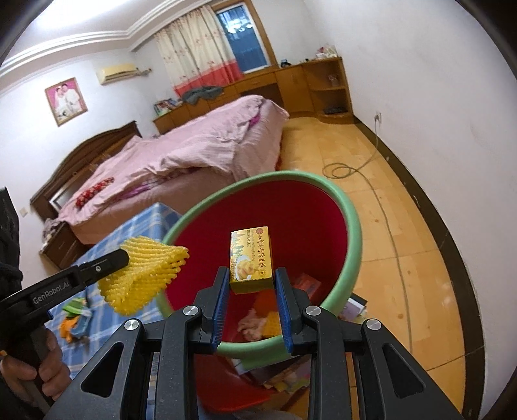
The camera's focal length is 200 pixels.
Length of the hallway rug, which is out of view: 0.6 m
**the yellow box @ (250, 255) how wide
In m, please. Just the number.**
0.026

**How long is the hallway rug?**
0.6 m

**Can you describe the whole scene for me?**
A black hand-held gripper is holding a small yellow box above a red tub with a green rim, which has a few items inside, and a fuzzy yellow mitt-like item is to the left. Behind it is a bed with pink bedding and a dark wooden headboard, next to a curtained window and wooden cabinets. The floor has shiny tan tiles with a cable running across it, and the walls are white.

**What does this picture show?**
A black gripper holds a small yellow box over a round red tub with a green rim in a bedroom.

